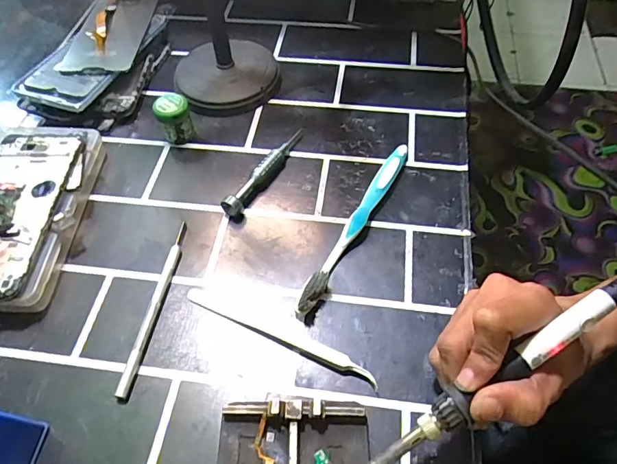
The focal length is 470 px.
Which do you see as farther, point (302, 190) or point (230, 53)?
point (230, 53)

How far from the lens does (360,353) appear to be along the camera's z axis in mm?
319

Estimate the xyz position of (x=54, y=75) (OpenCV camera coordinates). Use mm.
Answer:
(-246, -152, 452)

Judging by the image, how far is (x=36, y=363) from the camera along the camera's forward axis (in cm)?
32.2

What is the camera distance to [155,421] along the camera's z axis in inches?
11.67

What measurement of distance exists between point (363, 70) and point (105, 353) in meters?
0.365

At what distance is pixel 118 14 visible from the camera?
20.42 inches

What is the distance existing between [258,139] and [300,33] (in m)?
0.176

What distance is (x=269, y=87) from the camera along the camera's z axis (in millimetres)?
464

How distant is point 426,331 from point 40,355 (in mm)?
269

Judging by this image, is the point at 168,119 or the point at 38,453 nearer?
the point at 38,453

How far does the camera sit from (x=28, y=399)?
30.8 centimetres

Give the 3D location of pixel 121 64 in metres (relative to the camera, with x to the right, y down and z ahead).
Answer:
(-0.181, -0.162, 0.451)

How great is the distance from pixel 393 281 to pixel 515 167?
126.9 centimetres

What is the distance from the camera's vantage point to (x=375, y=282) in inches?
13.78

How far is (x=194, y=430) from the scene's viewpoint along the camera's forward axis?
0.294 metres

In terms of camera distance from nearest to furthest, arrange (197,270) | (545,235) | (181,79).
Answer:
(197,270), (181,79), (545,235)

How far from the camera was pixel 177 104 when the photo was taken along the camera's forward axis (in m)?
0.413

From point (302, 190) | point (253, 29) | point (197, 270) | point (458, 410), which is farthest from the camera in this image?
point (253, 29)

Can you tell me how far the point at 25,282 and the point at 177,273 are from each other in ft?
0.337

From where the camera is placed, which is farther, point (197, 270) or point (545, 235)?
point (545, 235)

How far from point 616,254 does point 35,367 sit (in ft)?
4.629

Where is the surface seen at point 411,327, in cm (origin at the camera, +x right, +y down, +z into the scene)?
(7.2, 6.7, 32.8)
